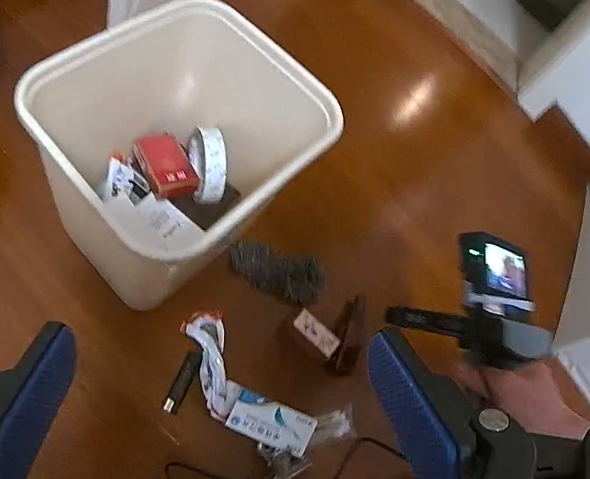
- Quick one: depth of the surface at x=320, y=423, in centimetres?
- About 54.0 centimetres.
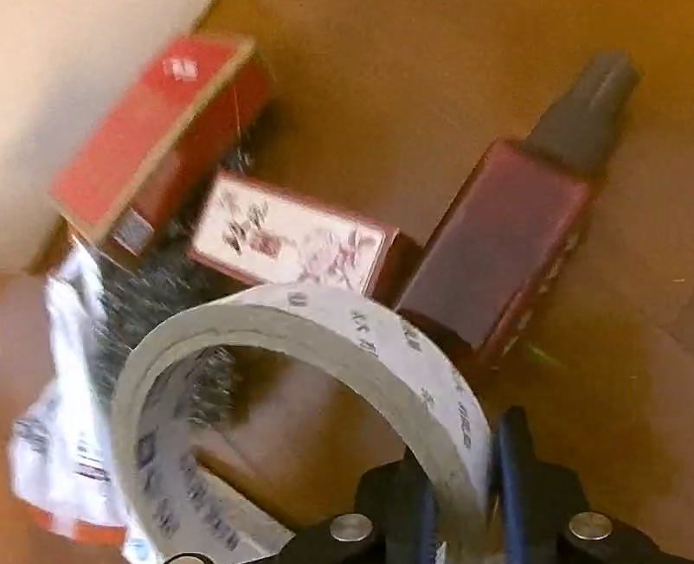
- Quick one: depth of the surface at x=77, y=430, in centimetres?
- About 18.5 centimetres.
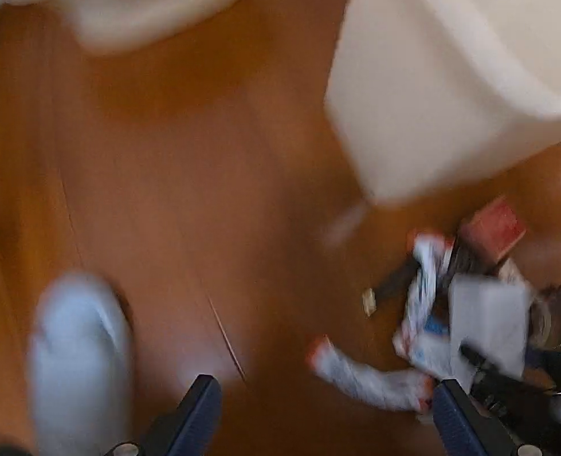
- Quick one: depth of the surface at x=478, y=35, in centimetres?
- About 13.8 centimetres.
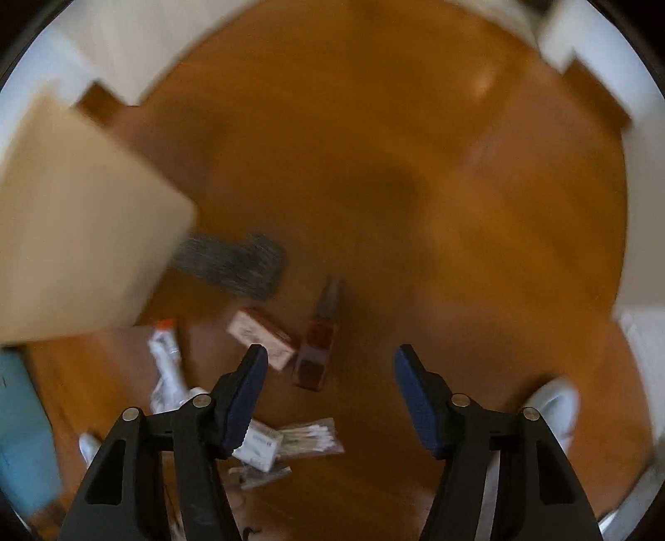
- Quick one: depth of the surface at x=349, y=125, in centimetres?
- About 26.5 centimetres.
